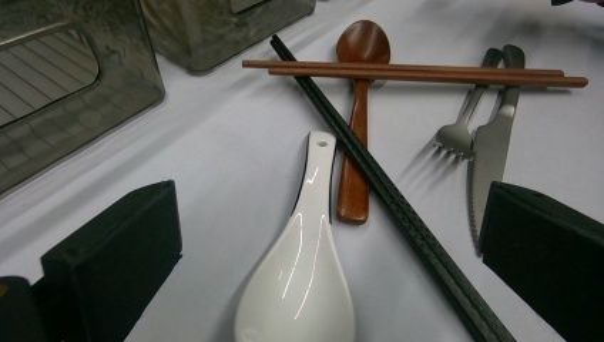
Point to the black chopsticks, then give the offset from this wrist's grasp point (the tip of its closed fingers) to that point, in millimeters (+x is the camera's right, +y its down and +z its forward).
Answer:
[399,207], offset (39, 11, 40)

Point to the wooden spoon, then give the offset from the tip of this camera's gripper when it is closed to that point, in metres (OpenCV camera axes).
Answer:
(356, 120), offset (0.024, -0.039, 0.079)

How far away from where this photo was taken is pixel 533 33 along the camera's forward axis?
0.31 m

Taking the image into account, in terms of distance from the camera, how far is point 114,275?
0.204 feet

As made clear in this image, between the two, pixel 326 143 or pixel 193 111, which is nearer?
pixel 326 143

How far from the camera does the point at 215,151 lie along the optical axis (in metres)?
0.18

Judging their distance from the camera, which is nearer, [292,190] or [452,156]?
[292,190]

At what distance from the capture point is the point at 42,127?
0.14m

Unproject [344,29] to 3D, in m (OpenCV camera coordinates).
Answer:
(0.038, -0.129, 0.280)

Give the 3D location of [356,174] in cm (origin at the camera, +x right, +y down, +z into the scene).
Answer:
(2.9, 0.2, 16.7)

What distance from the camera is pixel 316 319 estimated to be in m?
0.11

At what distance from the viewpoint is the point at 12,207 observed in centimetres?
14.4

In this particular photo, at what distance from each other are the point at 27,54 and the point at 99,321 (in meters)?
0.24

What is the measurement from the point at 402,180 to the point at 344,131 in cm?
4.4

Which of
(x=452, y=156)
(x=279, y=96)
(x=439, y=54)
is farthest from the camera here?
(x=439, y=54)

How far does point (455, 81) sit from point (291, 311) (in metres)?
0.20

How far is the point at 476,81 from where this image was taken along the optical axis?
0.23 metres

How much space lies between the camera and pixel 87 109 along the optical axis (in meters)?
0.16

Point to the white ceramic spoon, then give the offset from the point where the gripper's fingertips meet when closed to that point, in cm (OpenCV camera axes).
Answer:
(304, 275), offset (-0.9, 3.5, 1.3)

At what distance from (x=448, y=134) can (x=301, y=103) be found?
0.323 feet
